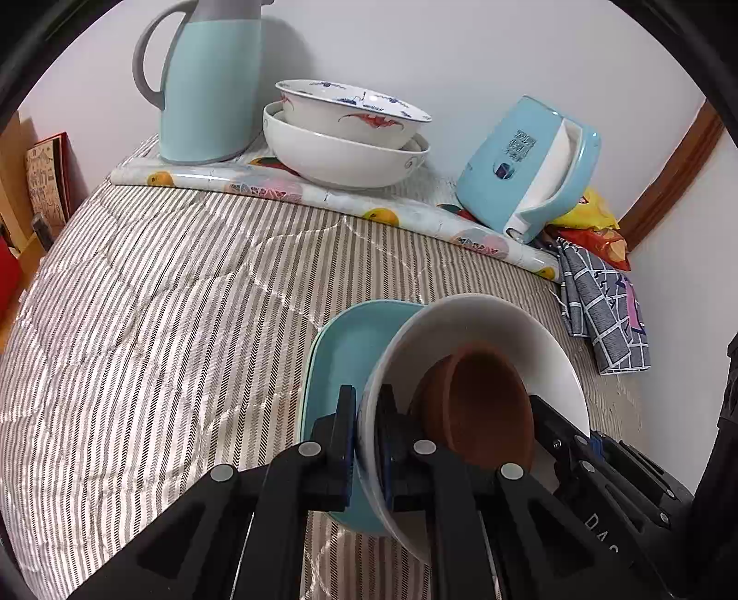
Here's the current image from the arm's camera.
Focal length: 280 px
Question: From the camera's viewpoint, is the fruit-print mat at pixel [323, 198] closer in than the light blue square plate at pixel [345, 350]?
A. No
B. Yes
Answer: A

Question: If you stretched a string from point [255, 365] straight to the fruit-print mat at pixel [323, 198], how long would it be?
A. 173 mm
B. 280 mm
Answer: A

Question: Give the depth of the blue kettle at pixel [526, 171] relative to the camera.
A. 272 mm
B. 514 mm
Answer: A

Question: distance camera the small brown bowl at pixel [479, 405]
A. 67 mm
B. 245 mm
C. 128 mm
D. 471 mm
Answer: C

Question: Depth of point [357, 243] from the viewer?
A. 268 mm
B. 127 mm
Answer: A

